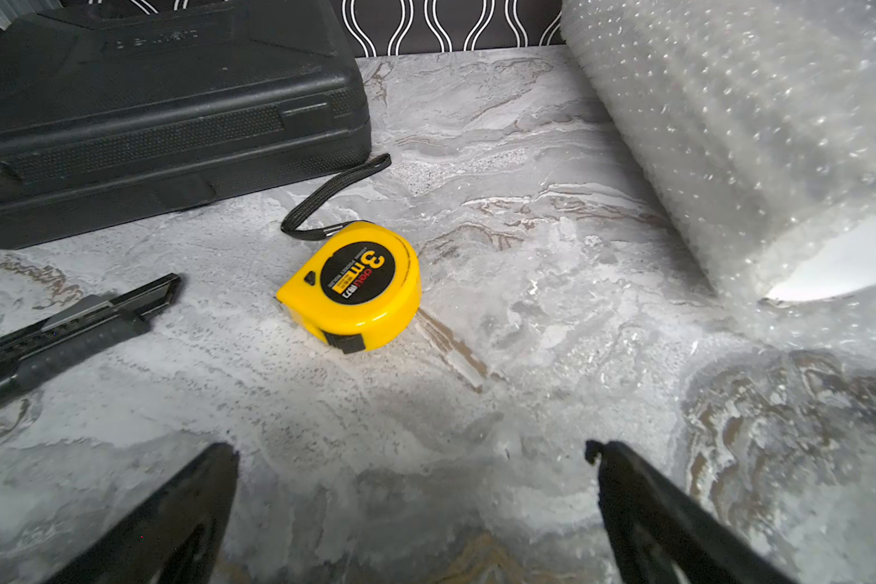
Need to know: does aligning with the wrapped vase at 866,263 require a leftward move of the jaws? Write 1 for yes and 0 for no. 0
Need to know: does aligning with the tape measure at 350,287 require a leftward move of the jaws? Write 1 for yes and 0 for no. 1
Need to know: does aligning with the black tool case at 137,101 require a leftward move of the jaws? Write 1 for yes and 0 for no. 1
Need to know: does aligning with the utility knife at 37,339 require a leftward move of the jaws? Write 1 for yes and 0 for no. 1
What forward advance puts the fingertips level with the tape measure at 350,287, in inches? 3.1
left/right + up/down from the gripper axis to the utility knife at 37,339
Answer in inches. 7.1 to the left, 0.9 down
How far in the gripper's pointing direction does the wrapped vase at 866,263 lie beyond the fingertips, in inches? 3.0
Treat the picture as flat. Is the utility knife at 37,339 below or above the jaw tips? above
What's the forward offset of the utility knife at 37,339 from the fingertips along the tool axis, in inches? 3.1
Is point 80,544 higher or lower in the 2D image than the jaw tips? lower
